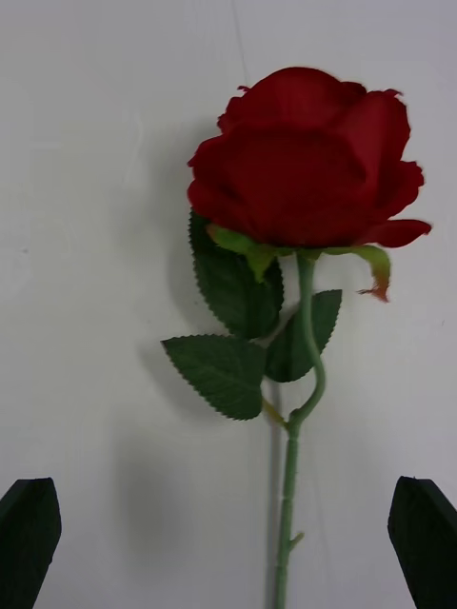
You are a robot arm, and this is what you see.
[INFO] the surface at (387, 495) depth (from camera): 212 mm.
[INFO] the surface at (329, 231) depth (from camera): 130 mm.
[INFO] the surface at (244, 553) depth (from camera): 182 mm.
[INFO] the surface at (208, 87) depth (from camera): 173 mm.
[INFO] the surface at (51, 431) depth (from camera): 153 mm.
